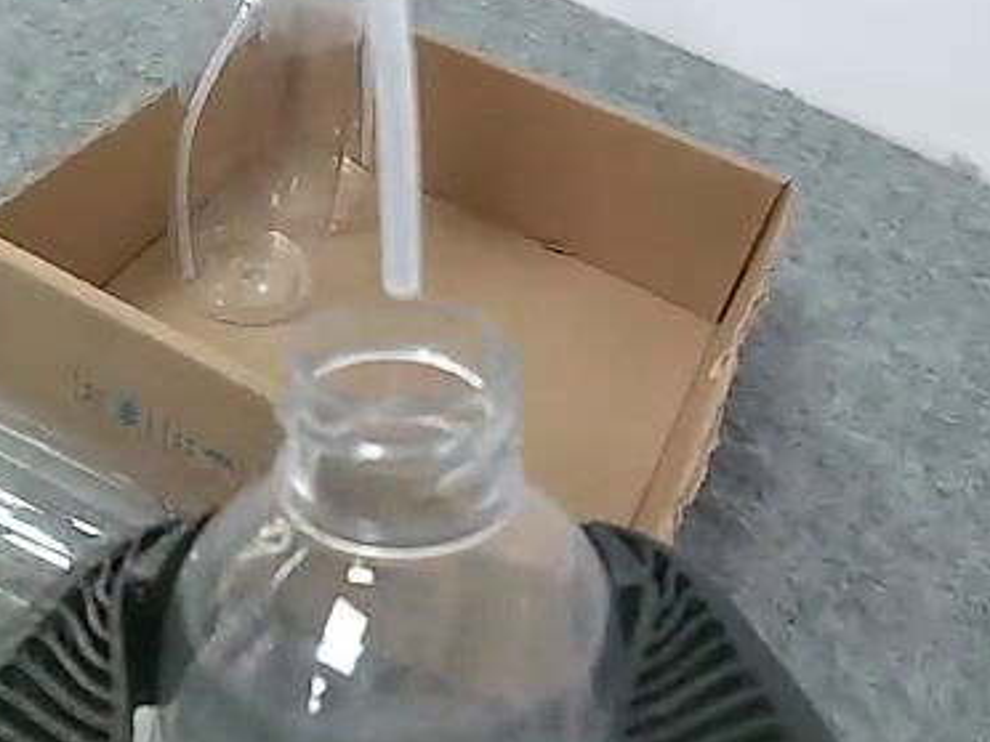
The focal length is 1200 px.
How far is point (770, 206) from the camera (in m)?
0.346
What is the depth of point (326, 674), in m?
0.103
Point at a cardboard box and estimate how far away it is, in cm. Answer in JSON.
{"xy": [618, 240], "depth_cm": 37.5}
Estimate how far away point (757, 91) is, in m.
0.492
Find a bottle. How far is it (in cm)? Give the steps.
Location: (387, 634)
Endpoints: (166, 620), (608, 620)
Span in the image = 608 - 166 = 442 px
Actual span: about 4.1 cm
Depth = focal length * actual span / span in the image = 1200 * 4.1 / 442 = 11.1 cm
